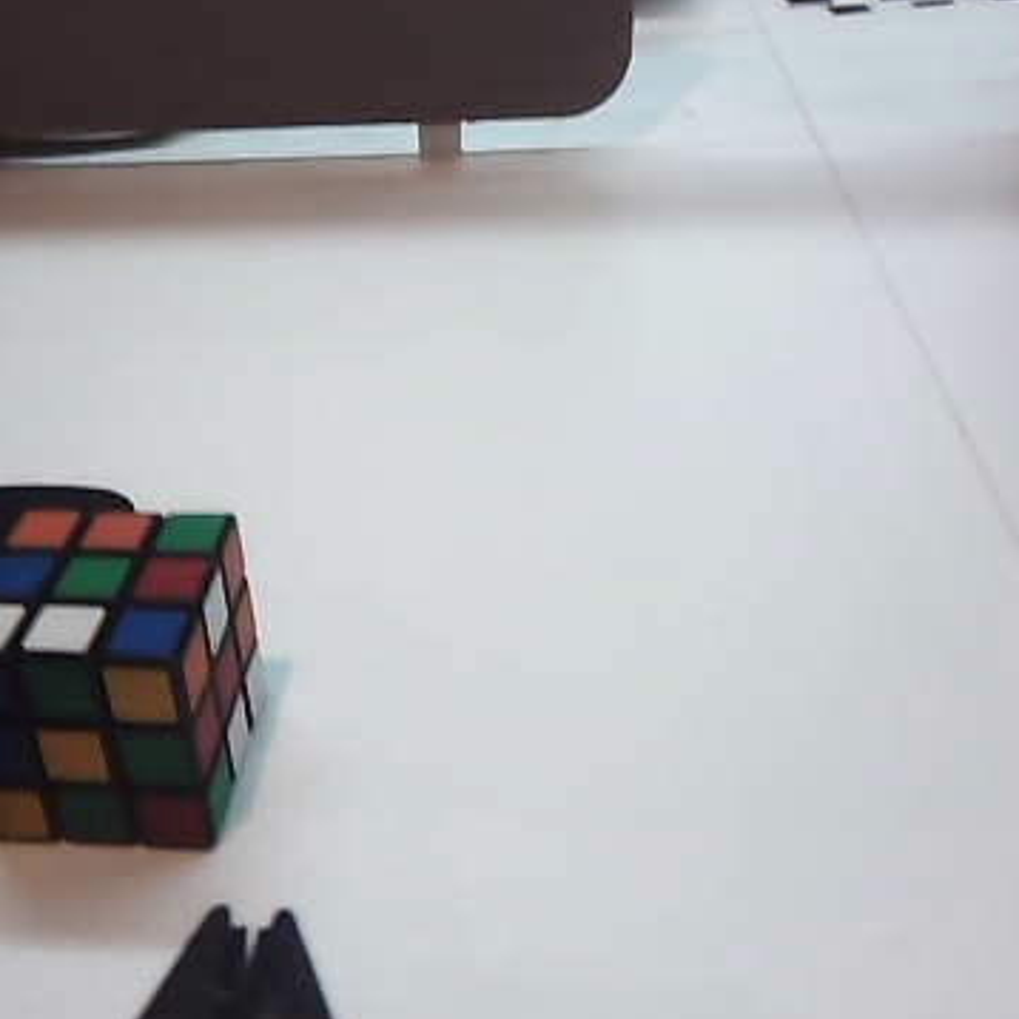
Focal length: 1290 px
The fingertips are 15 centimetres off the table.
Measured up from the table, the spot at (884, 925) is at 0 centimetres.
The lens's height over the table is 24 centimetres.
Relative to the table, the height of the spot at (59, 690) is 5 centimetres.
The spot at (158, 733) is 4 centimetres above the table.
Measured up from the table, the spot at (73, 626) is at 6 centimetres.
